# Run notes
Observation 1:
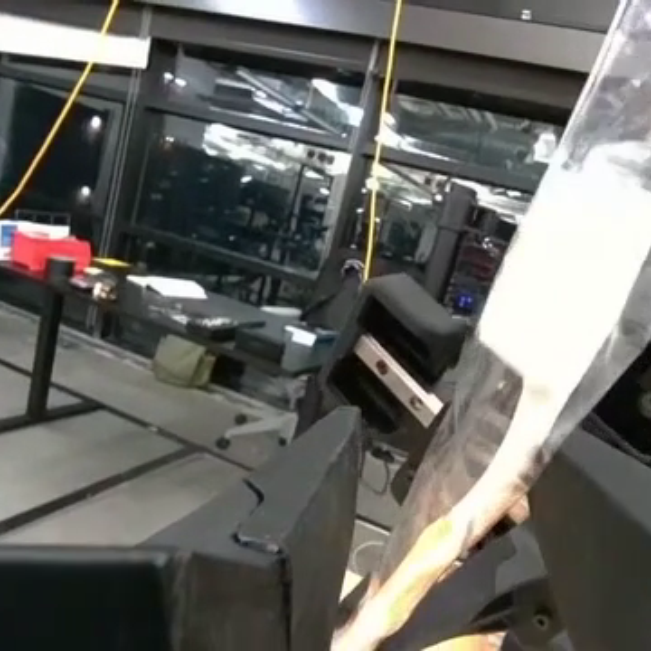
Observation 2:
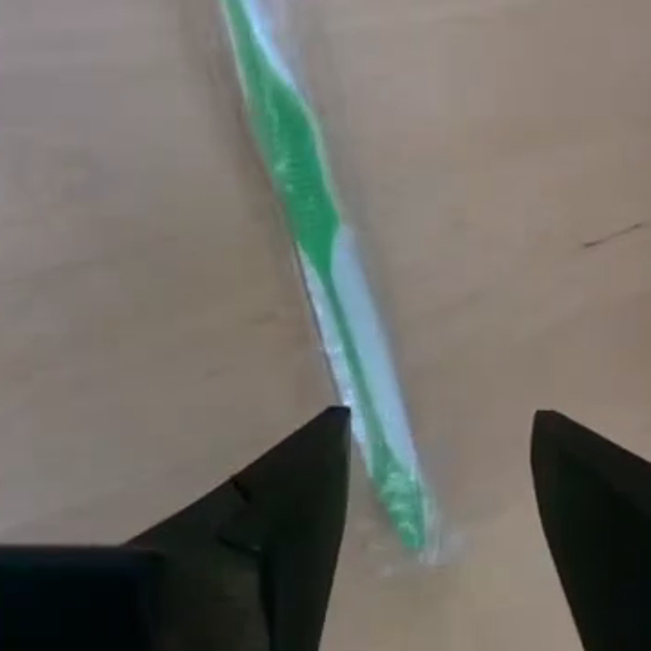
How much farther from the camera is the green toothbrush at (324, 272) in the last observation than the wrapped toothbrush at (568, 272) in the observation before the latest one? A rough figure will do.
5 centimetres.
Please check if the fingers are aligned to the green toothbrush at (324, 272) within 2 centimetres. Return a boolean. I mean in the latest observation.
False
